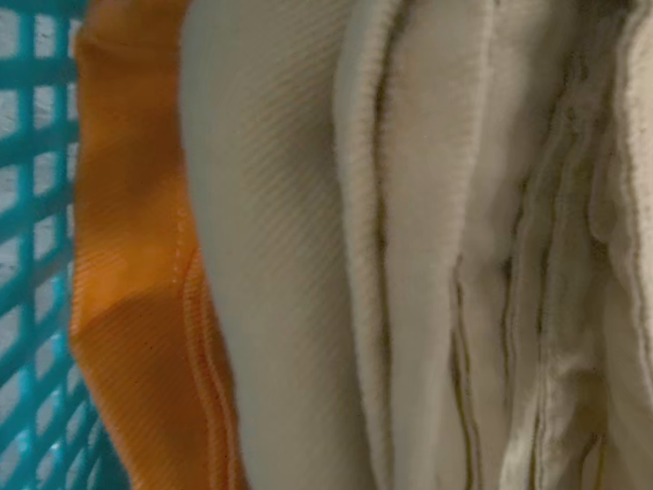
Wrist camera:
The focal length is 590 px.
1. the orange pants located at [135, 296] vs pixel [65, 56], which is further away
the orange pants located at [135, 296]
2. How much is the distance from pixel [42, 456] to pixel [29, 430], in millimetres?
~10 millimetres
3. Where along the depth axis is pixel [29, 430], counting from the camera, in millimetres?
~138 millimetres
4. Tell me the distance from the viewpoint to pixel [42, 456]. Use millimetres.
~145 millimetres
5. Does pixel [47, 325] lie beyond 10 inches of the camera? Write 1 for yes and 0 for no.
0
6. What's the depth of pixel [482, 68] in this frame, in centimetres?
~7 centimetres
